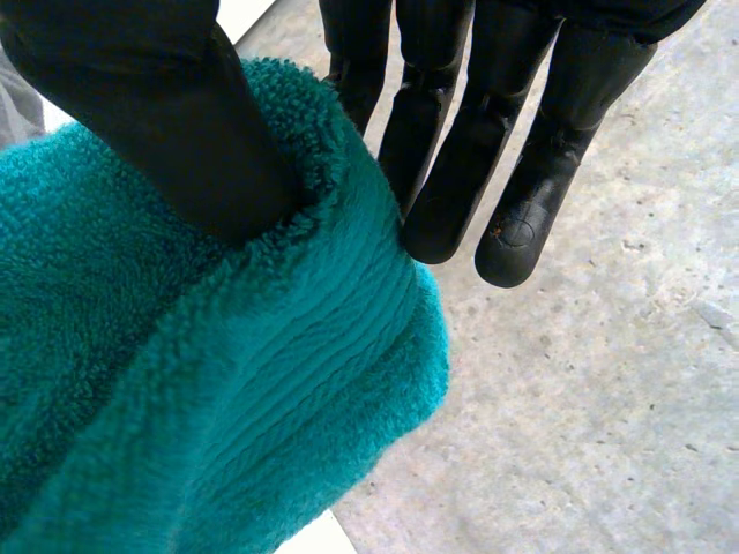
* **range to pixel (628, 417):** 0.563 meters
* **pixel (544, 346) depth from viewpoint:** 0.611 meters
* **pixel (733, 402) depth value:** 0.527 meters
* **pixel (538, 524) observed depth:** 0.582 meters
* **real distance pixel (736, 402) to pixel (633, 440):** 0.120 meters
